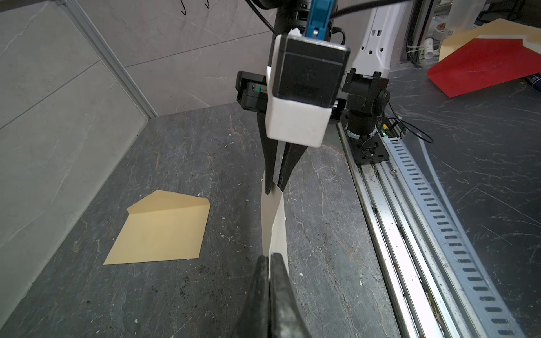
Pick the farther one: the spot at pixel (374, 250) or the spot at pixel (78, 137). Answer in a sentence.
Seen from the camera, of the spot at pixel (374, 250) and the spot at pixel (78, 137) the further one is the spot at pixel (78, 137).
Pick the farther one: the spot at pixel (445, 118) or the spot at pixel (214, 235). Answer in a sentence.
Seen from the camera, of the spot at pixel (445, 118) and the spot at pixel (214, 235) the further one is the spot at pixel (445, 118).
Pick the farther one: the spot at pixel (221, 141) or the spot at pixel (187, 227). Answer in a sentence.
Seen from the camera, of the spot at pixel (221, 141) and the spot at pixel (187, 227) the further one is the spot at pixel (221, 141).
